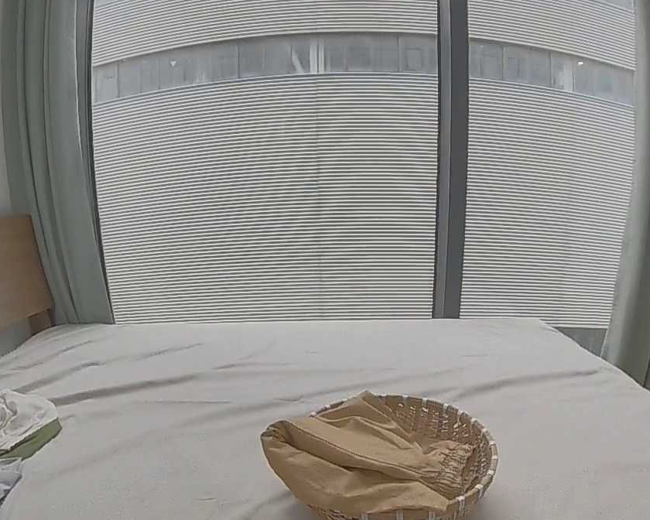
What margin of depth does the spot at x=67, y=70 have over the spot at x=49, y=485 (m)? Approximately 0.89 meters.
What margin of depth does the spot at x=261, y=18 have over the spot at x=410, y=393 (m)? Approximately 0.74 meters.
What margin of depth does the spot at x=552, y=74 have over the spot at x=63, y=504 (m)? Approximately 0.90 meters.
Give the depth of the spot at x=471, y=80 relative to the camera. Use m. Approximately 1.39 meters.
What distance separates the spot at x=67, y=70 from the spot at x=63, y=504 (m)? Approximately 1.54 meters.
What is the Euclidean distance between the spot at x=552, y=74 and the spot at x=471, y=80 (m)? Approximately 0.32 meters.
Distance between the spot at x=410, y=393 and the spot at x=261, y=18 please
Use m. Approximately 1.48 meters.
